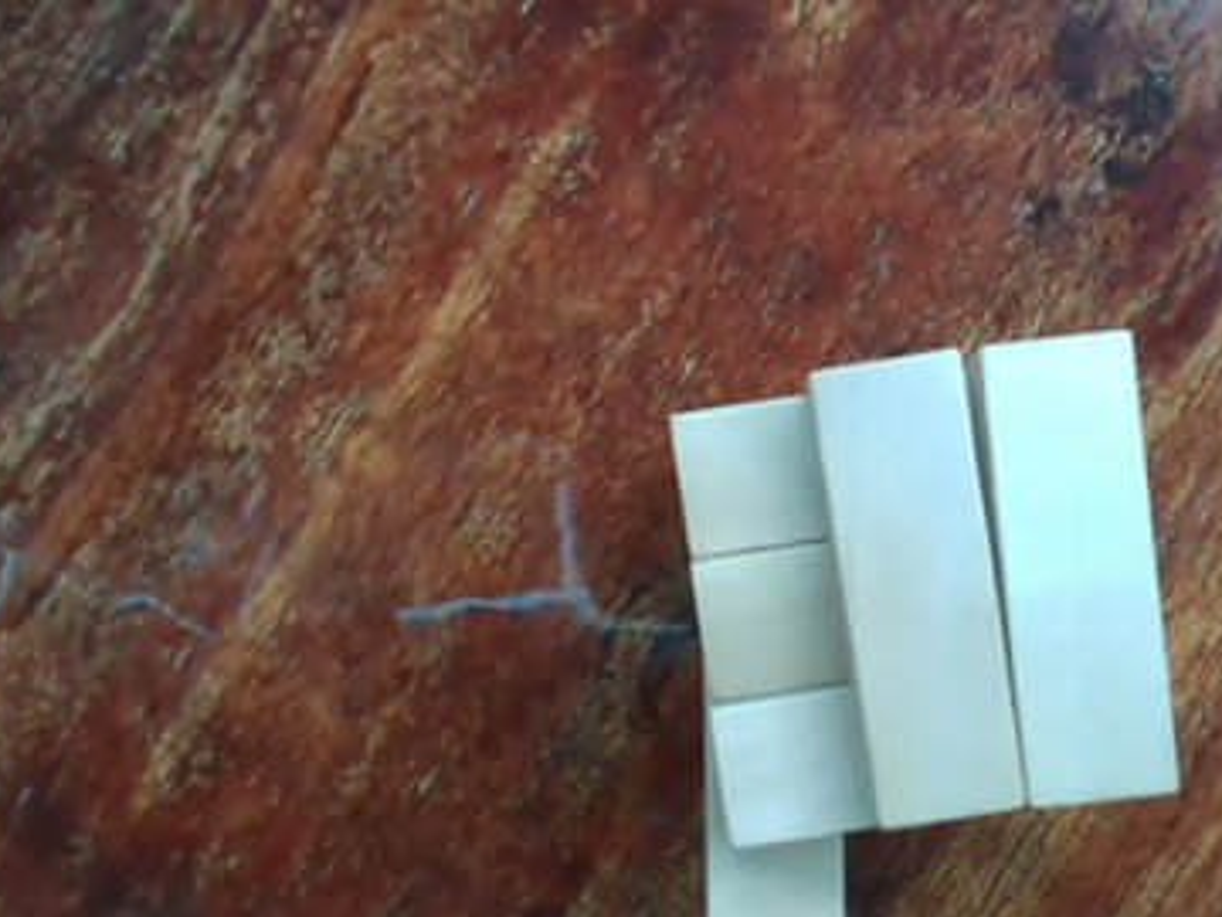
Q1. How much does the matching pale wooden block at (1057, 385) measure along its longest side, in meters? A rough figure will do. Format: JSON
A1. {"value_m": 0.07}

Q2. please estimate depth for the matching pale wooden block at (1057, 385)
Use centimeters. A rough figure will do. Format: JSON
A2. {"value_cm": 25}

